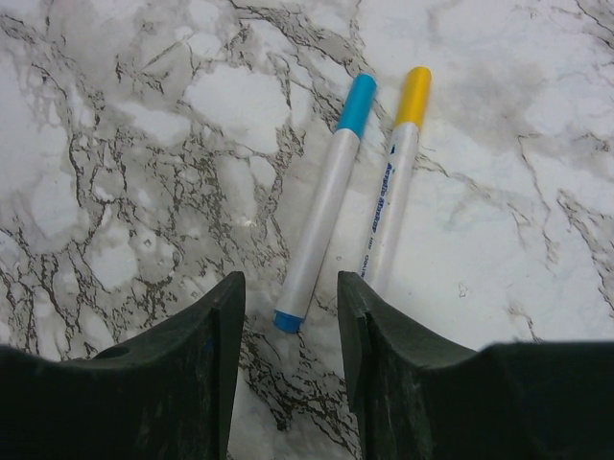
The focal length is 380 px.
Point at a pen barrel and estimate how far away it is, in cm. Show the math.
Location: (376, 268)
Edges: (376, 204), (404, 211)
Apparent size = sqrt((404 - 376)^2 + (211 - 204)^2) = 29 px
Physical size ≈ 1.3 cm
Depth = focal length * physical size / apparent size = 380 * 1.3 / 29 = 17.0 cm
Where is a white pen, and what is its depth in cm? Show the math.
Location: (308, 258)
Edges: (284, 331), (366, 74)
Apparent size = sqrt((366 - 284)^2 + (331 - 74)^2) = 270 px
Physical size ≈ 12.4 cm
Depth = focal length * physical size / apparent size = 380 * 12.4 / 270 = 17.5 cm
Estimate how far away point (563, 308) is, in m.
0.160
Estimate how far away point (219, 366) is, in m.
0.090
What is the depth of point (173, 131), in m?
0.187
